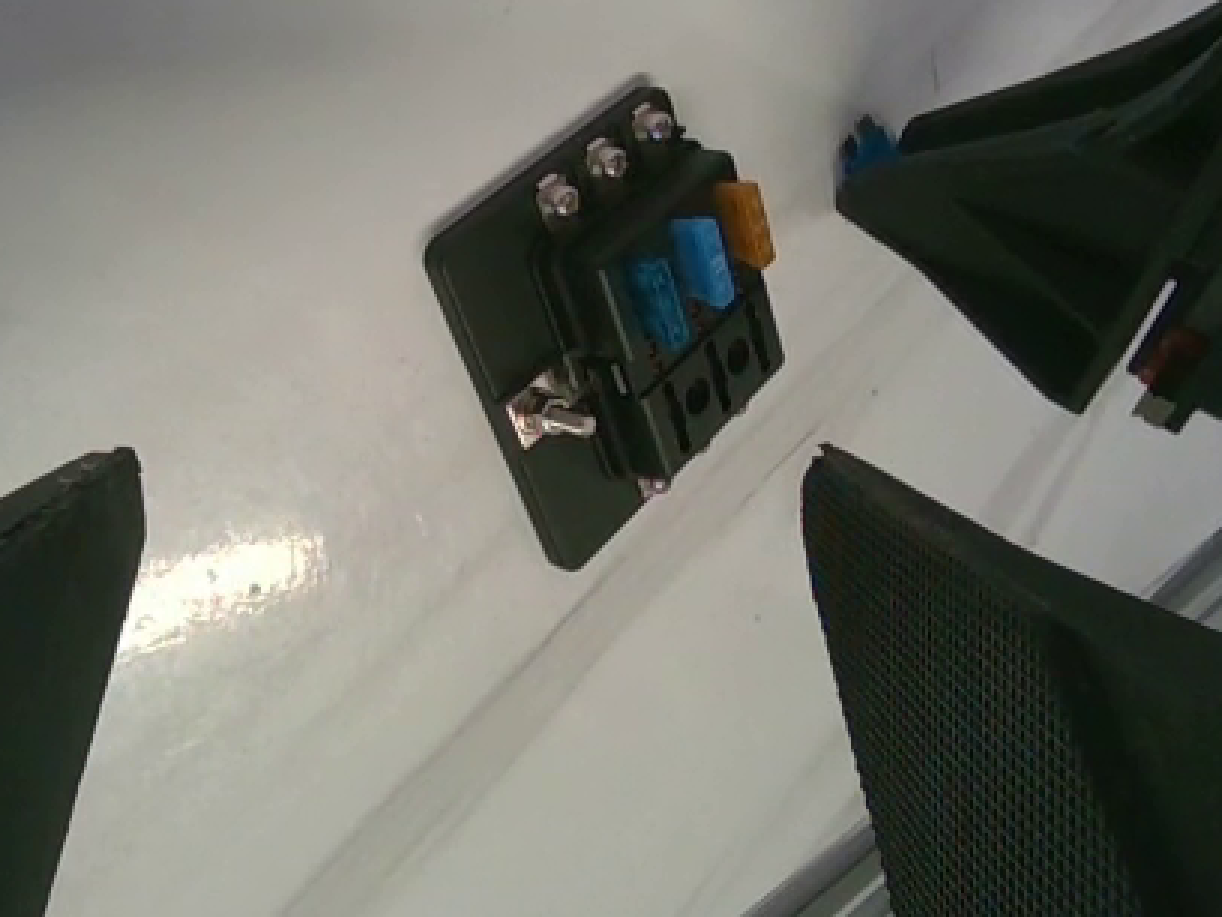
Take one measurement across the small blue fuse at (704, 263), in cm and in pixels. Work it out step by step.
Physical size ~ 1.8 cm
Edges: (694, 221), (714, 305)
Size in the image = sqrt((714 - 694)**2 + (305 - 221)**2) = 86 px
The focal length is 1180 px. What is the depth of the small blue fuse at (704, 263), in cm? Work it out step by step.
Distance = focal length * physical size / size in the image = 1180 * 1.8 / 86 = 24.7 cm
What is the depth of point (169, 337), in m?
0.19
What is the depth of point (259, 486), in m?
0.21
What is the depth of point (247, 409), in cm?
20.3
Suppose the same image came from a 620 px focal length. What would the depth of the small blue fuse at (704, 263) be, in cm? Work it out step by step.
Distance = focal length * physical size / size in the image = 620 * 1.8 / 86 = 13.0 cm
